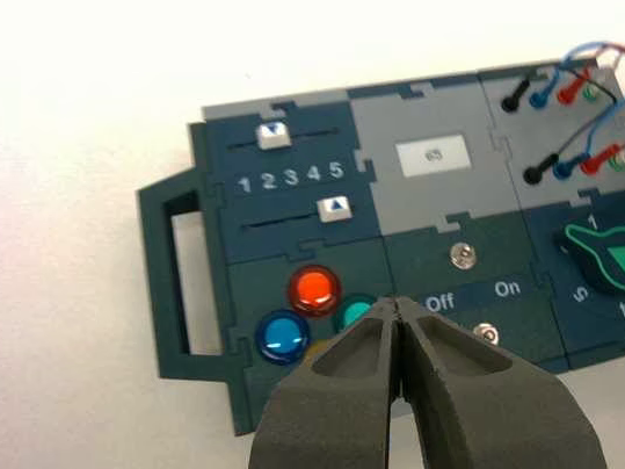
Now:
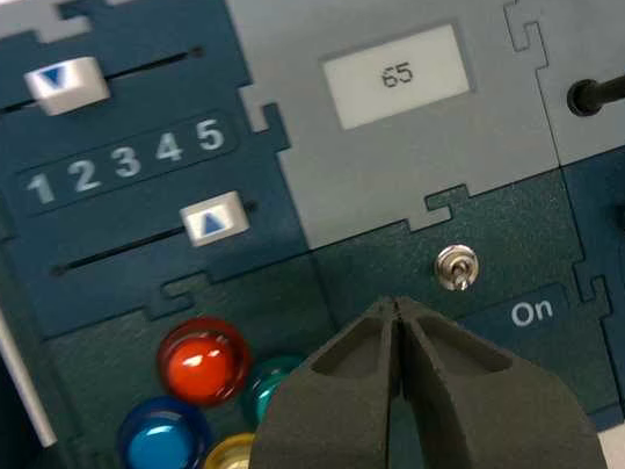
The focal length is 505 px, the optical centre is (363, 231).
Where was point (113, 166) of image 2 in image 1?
[284, 178]
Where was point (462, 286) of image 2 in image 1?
[465, 266]
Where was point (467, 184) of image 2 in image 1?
[469, 212]
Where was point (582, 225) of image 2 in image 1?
[534, 242]
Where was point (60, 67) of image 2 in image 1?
[275, 125]
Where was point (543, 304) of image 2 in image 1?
[513, 284]
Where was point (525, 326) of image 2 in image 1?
[504, 297]
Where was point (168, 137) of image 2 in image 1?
[314, 167]
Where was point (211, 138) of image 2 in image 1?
[337, 171]
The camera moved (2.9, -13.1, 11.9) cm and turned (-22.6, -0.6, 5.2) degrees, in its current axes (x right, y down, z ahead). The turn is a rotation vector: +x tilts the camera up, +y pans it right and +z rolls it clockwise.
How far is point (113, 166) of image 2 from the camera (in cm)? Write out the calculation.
Same point in image 1: (284, 178)
Lens distortion: small
Without the rotation = (284, 178) rotated by (22.6, 0.6, -5.2) degrees = (265, -35)
Shift in y = -35 - 166 = -201 px
Pixels from centre = -35 - 231 = -266 px
Depth = (focal length * move down - pixels from centre * move ahead) / shift = (505 * (-13.1) - (-266) * 11.9) / (-201) = (-6615.5 - (-3165.4)) / (-201) = -3450.1 / (-201) = 17.2 cm
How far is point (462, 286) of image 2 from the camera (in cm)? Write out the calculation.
Same point in image 1: (465, 266)
Lens distortion: small
Without the rotation = (465, 266) rotated by (22.6, 0.6, -5.2) degrees = (470, 50)
Shift in y = 50 - 286 = -236 px
Pixels from centre = 50 - 231 = -181 px
Depth = (focal length * move down - pixels from centre * move ahead) / shift = (505 * (-13.1) - (-181) * 11.9) / (-236) = (-6615.5 - (-2153.9)) / (-236) = -4461.6 / (-236) = 18.9 cm
